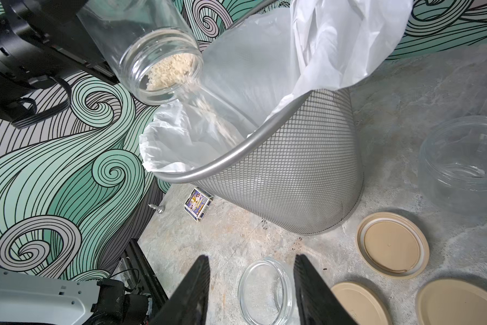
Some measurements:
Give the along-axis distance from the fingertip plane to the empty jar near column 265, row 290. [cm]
14.2 cm

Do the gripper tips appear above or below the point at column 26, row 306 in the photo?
above

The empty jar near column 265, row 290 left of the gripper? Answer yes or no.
no

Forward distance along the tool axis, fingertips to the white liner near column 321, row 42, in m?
0.077 m

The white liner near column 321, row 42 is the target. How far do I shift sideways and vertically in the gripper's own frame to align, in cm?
right 4.6 cm; up 9.9 cm

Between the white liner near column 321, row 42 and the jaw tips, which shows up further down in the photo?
the jaw tips

